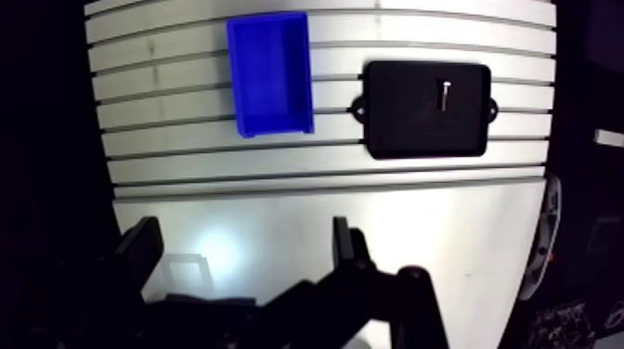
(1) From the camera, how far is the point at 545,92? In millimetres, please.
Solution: 508 mm
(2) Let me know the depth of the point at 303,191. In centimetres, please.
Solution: 57.1 cm
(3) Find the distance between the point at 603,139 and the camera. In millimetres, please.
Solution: 1505 mm
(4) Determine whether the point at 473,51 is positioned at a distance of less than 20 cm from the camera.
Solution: no
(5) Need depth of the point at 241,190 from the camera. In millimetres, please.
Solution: 574 mm
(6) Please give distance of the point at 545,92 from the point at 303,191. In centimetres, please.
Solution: 46.2 cm
